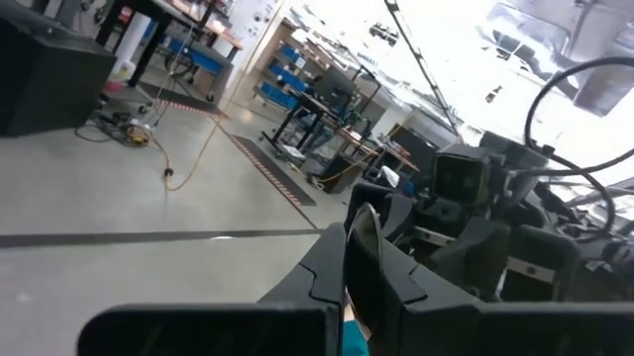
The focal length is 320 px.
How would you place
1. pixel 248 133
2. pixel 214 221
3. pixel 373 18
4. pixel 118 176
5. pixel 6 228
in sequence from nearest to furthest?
pixel 6 228
pixel 118 176
pixel 214 221
pixel 248 133
pixel 373 18

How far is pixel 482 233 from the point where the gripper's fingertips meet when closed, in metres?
0.16

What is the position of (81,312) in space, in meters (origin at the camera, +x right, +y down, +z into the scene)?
(-0.884, 0.491, 1.178)

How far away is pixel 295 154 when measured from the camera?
470.7cm

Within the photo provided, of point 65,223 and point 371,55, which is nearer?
point 65,223

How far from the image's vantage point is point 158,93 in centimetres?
345.1

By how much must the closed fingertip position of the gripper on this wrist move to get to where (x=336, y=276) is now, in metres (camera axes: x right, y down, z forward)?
(-0.007, 0.001, -0.041)

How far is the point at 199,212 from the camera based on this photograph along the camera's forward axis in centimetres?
225.7

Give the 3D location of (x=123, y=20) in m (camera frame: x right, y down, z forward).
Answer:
(-1.872, -1.534, 3.025)

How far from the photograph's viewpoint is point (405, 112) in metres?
5.30

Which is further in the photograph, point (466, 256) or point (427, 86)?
point (427, 86)

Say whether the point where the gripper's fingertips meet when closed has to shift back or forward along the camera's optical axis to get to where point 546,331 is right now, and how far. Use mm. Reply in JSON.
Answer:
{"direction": "back", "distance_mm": 74}

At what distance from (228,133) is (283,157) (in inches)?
34.89

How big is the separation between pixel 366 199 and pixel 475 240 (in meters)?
0.12

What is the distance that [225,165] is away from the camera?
3.23m

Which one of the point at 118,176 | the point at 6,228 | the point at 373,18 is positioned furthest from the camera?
the point at 373,18

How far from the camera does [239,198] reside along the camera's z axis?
9.221ft

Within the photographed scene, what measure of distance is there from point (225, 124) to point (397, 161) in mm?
2771

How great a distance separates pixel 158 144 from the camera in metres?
2.71

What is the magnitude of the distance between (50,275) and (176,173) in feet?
4.43

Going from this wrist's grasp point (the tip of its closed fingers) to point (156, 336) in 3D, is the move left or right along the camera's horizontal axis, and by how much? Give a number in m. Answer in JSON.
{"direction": "left", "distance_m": 0.028}

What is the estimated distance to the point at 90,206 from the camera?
167.1 cm

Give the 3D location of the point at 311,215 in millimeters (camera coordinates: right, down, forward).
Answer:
(-90, 372, 3505)

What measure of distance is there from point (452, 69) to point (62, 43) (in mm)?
4811

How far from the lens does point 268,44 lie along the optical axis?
18.605ft

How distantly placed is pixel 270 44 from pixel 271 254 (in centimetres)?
446.1

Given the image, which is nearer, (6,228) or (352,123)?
(6,228)
